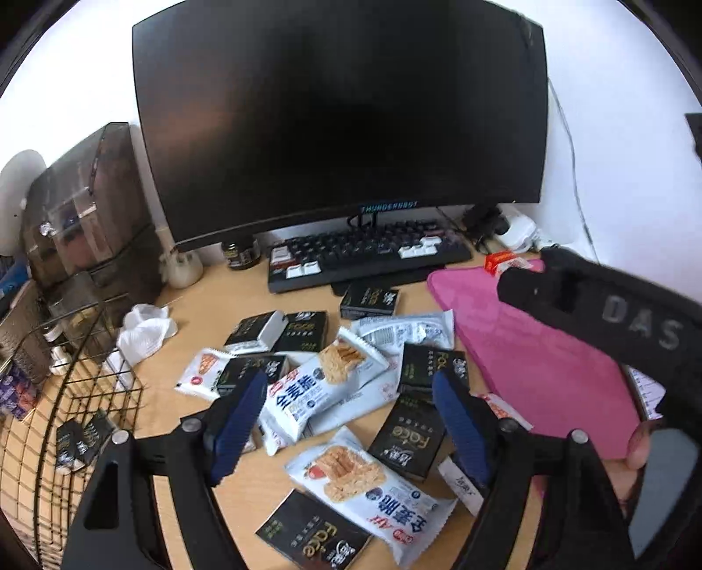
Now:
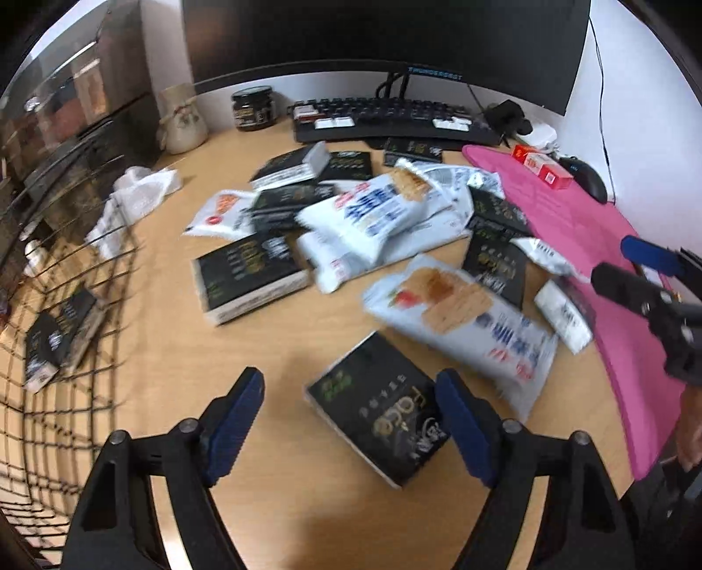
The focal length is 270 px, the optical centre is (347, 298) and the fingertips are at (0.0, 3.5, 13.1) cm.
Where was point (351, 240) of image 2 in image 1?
[281, 423]
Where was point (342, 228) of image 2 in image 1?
[274, 412]
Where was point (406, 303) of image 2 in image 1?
[315, 476]
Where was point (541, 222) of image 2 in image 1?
[498, 354]
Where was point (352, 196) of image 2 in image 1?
[282, 386]
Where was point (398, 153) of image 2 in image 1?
[351, 307]
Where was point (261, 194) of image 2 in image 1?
[229, 363]
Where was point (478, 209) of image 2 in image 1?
[407, 375]
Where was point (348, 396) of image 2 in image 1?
[283, 534]
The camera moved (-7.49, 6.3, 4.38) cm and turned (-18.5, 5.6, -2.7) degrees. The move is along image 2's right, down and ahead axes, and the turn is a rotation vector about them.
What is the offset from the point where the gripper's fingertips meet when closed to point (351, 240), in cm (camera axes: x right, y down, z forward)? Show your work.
Same point in image 1: (281, 423)
Lens distortion: too large to triangulate
Depth by eye ~ 15.1 cm
Right of the camera = (x - centre x) * depth / focal length = (351 - 347) * 15.1 / 270 = 0.2 cm
Down from the camera = (y - centre y) * depth / focal length = (240 - 298) * 15.1 / 270 = -3.2 cm
Offset = (right, down, depth) - fingertips = (0.2, -3.2, 15.1) - (0.0, 3.5, 13.1) = (0.2, -6.7, 2.0) cm
Would closing now pinch that exact spot? no
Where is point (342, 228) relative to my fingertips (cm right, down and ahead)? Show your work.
Same point in image 1: (274, 412)
Lens distortion: too large to triangulate
Depth by eye ~ 15.2 cm
Right of the camera ~ -0.3 cm
Down from the camera ~ -4.1 cm
Offset = (right, down, depth) - fingertips = (-0.3, -4.1, 15.2) - (0.0, 3.5, 13.1) = (-0.3, -7.6, 2.1) cm
Would closing now pinch that exact spot? no
